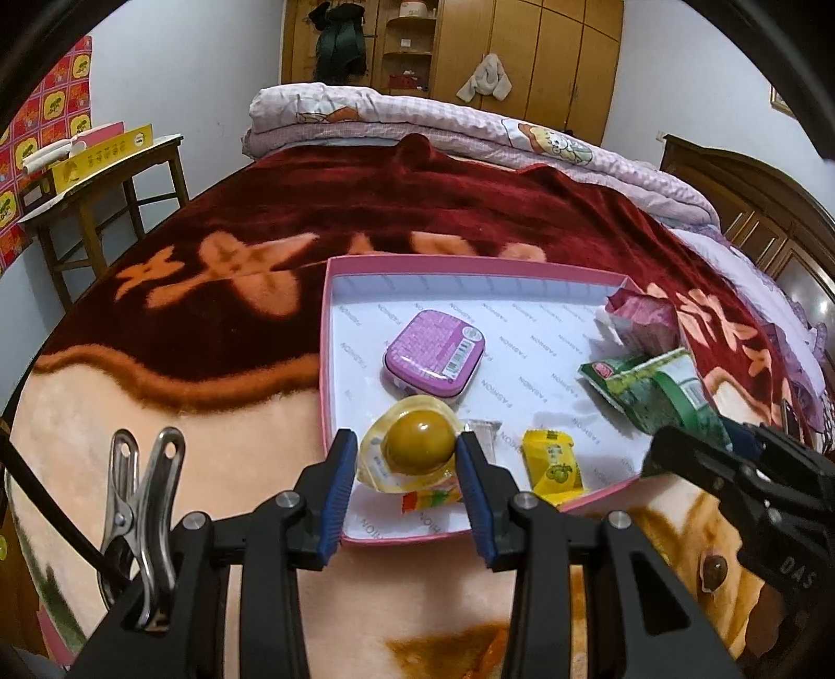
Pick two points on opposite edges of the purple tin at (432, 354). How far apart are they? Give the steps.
Physical span ≈ 4.7 cm
Edge pixels: (396, 337), (473, 375)
Apparent span = √((473 − 396)² + (375 − 337)²) = 86 px
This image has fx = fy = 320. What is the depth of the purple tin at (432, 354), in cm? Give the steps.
Depth = focal length × physical span ÷ apparent span = 320 × 4.7 ÷ 86 = 17.5 cm
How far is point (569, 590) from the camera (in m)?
0.04
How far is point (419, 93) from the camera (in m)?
2.04
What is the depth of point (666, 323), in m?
0.15
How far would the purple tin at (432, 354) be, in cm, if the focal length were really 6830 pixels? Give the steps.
Depth = focal length × physical span ÷ apparent span = 6830 × 4.7 ÷ 86 = 373.3 cm
